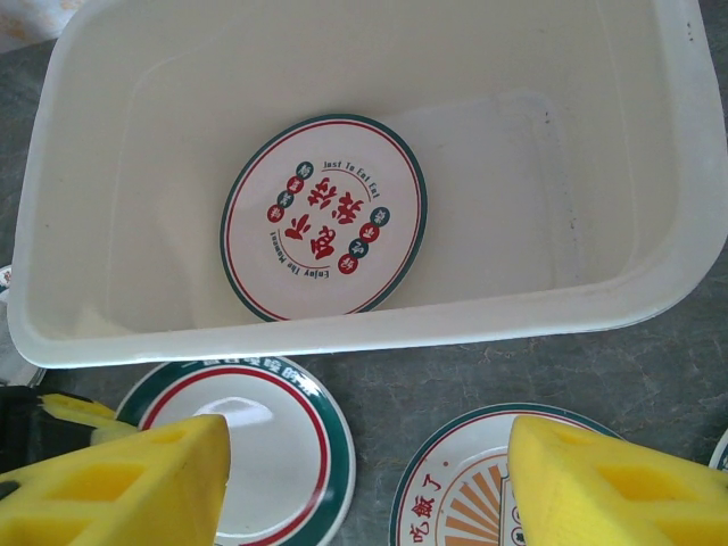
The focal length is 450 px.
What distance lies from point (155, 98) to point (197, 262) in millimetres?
128

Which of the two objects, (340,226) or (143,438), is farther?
(340,226)

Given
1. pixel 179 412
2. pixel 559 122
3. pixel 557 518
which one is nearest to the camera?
pixel 557 518

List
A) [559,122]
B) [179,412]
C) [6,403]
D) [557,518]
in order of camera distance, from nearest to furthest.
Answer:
[557,518], [6,403], [559,122], [179,412]

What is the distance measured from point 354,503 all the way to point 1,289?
0.48 m

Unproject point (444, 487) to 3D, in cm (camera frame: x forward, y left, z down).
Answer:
(29.8, -5.1, 14.7)

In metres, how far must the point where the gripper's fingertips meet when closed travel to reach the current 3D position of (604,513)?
0.05

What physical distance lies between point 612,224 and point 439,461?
19.3 centimetres

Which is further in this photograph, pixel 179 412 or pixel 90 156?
pixel 179 412

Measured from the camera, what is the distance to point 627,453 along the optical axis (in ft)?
0.24

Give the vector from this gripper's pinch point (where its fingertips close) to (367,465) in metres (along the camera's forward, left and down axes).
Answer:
(0.235, 0.001, 0.110)

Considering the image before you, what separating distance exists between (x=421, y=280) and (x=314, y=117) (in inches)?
6.53

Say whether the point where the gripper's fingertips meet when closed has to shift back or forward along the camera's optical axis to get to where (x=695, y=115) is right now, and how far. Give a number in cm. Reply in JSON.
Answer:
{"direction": "forward", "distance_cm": 4.4}

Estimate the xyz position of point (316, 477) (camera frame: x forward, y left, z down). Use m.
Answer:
(0.336, 0.039, 0.158)

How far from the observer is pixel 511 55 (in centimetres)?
31.4

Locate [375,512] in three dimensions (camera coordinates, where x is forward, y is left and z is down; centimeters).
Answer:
(31.8, -0.5, 17.5)

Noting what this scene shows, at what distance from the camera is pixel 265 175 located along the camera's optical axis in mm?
392

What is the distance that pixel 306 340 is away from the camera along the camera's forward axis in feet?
0.56

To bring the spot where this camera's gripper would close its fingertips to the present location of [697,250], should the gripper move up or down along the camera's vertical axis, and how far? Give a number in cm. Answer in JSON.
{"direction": "up", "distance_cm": 4.1}

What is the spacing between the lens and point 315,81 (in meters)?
0.35

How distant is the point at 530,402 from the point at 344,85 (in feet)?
0.90

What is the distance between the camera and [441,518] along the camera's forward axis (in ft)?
0.97

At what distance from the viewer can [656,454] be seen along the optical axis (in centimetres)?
7.3

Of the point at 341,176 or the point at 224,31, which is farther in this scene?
the point at 341,176

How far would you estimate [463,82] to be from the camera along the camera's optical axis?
0.35 meters

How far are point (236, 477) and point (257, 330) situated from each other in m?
0.24

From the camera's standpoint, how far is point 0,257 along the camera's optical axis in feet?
1.79
